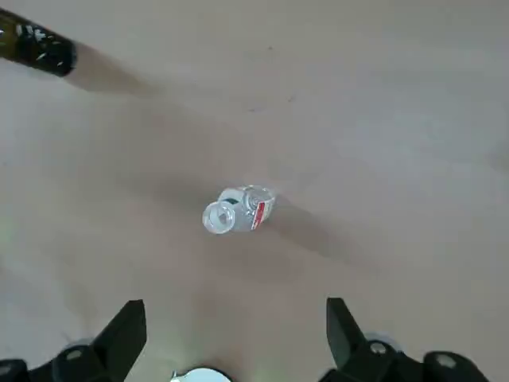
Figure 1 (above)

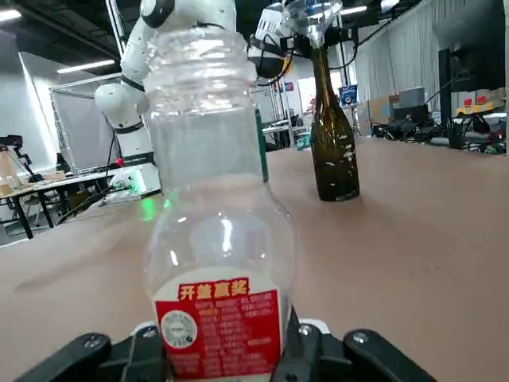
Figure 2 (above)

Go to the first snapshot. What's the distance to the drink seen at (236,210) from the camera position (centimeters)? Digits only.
40.8
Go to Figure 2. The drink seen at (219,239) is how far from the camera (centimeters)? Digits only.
9.7
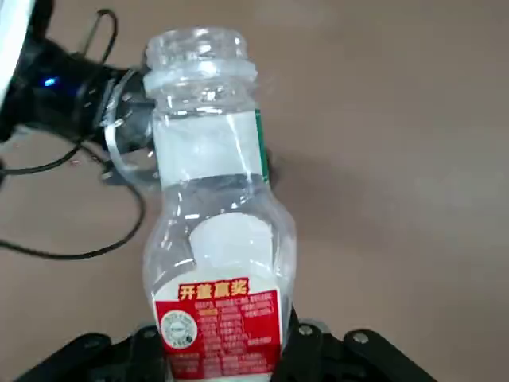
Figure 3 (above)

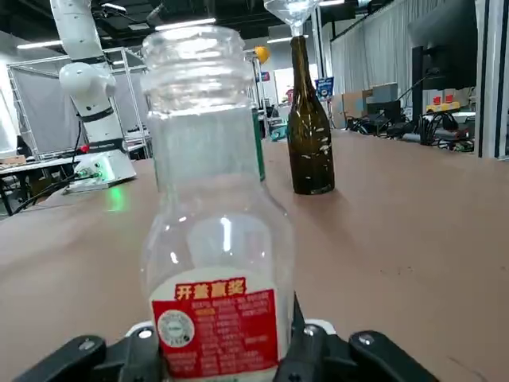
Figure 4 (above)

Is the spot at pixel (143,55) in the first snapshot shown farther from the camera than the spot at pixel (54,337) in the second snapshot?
Yes
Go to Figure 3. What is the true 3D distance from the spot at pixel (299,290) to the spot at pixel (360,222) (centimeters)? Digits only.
16.7
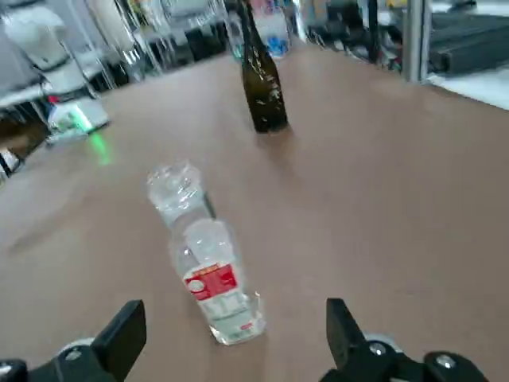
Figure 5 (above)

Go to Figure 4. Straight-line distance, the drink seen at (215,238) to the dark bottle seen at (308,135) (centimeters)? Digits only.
50.9
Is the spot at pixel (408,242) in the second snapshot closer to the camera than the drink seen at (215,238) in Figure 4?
No
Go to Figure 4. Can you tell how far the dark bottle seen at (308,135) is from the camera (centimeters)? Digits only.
58.1
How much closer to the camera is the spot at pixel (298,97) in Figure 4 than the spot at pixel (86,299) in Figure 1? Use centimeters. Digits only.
13.1
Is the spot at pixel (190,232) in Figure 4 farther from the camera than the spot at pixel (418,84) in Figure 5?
No
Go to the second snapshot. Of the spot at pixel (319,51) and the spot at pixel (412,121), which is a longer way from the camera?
spot at pixel (412,121)
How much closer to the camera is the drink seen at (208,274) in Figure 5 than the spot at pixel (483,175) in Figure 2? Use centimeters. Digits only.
35.5
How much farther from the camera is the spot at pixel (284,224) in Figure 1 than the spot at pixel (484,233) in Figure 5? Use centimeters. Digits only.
20.9
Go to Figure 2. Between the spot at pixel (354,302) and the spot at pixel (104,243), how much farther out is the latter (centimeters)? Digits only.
34.4
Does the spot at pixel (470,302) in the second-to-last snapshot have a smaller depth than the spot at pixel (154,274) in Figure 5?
Yes
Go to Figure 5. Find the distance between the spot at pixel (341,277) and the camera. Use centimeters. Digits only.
35.8
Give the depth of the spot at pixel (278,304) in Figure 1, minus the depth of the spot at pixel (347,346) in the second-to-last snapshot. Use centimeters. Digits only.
47.6
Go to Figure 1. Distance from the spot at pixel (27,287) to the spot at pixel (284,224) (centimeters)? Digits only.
68.3
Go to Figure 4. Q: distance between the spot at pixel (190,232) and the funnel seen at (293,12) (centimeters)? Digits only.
58.4
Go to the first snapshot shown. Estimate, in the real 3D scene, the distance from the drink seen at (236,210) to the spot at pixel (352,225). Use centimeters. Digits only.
23.2
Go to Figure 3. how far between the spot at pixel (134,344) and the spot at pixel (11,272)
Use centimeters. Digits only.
76.1
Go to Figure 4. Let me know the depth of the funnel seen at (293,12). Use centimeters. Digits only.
56.3
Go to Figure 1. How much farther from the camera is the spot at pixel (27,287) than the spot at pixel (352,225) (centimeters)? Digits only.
23.6
